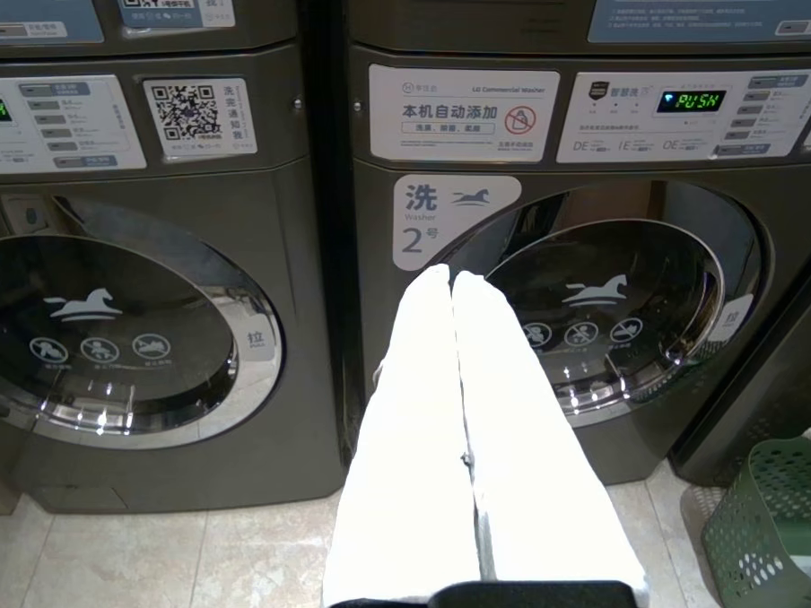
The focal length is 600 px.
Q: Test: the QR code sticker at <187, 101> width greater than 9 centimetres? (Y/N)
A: N
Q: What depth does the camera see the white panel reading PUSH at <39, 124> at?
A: 59.5 centimetres
